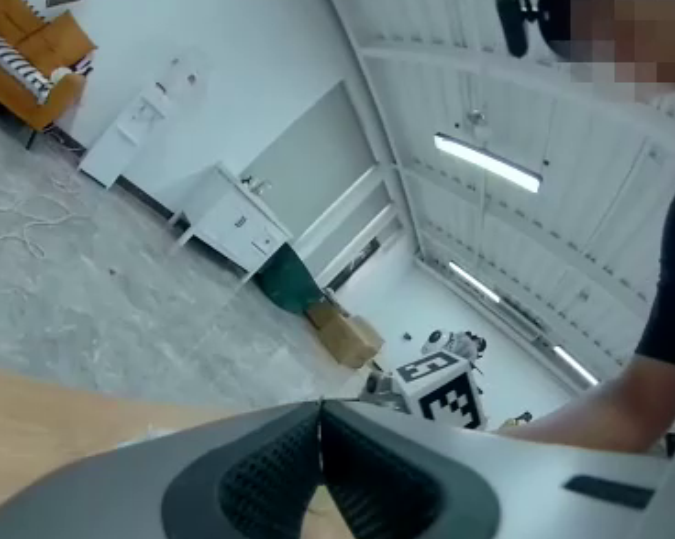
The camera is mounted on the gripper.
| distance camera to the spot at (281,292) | 346 cm |
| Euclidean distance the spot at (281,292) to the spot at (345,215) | 165 cm |
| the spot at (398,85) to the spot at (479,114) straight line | 132 cm |
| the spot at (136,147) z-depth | 176 cm |
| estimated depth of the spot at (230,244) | 266 cm |
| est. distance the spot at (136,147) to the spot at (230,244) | 124 cm |
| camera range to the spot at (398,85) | 290 cm |
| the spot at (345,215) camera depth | 430 cm |
